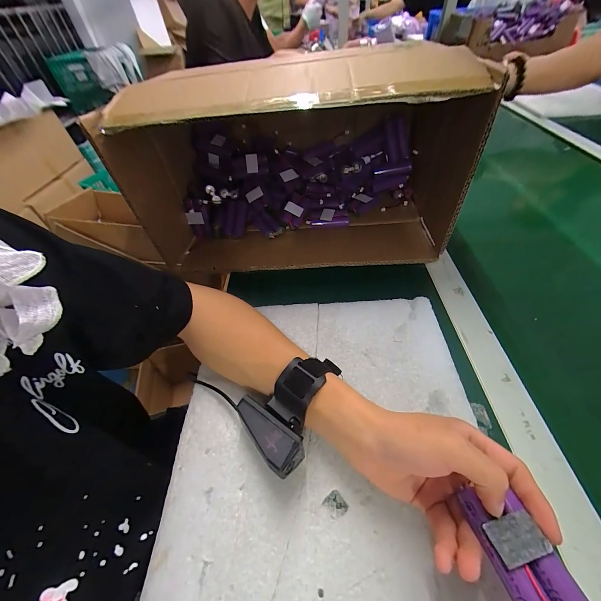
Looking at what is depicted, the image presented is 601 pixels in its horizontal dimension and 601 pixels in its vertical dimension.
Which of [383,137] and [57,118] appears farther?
[57,118]

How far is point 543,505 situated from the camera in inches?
6.55

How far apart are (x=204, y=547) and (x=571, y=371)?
85.0cm

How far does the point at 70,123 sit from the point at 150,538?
2.332 metres

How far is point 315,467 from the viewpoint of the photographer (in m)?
0.236

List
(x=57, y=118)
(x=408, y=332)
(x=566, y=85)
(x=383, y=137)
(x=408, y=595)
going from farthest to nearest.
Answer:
1. (x=57, y=118)
2. (x=566, y=85)
3. (x=383, y=137)
4. (x=408, y=332)
5. (x=408, y=595)

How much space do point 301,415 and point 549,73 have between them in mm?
966

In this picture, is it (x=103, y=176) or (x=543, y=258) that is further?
(x=103, y=176)

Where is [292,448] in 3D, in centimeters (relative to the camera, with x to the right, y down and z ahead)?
(-0.6, 11.7, 21.0)

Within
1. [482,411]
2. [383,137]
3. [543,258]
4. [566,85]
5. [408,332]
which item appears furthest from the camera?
[566,85]

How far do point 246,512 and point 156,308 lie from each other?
0.190 m

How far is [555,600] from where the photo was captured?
0.472 feet

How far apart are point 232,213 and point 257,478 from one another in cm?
39.6

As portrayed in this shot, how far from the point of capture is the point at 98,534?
20.5 cm

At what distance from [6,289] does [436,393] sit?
0.336m

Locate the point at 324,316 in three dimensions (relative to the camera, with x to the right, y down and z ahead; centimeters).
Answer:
(3.1, 2.0, 34.1)

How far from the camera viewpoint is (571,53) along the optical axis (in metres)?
0.609

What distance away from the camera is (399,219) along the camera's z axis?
0.468 metres

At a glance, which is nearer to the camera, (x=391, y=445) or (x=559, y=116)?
(x=391, y=445)

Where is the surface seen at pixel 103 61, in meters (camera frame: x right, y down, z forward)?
(-1.296, -1.575, 1.753)

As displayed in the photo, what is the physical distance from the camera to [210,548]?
0.668 feet

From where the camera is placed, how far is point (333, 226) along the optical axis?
1.520 ft

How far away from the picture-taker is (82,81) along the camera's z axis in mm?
1836
